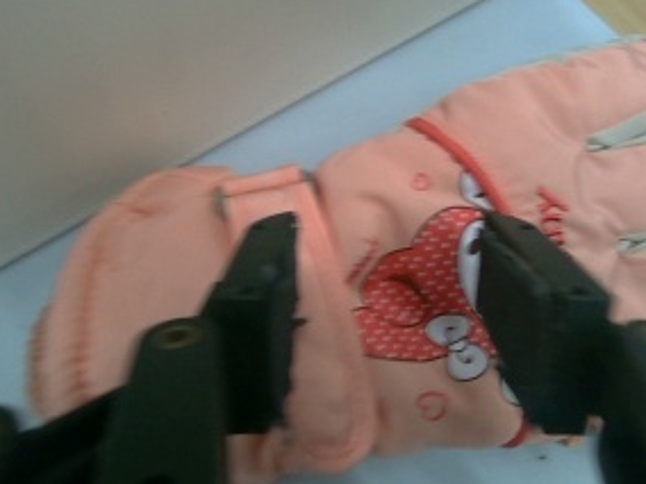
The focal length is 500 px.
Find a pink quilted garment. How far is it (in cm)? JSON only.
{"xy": [569, 144], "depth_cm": 12.4}
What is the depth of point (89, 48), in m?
0.114
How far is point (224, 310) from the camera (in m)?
0.071
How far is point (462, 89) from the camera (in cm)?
12.8
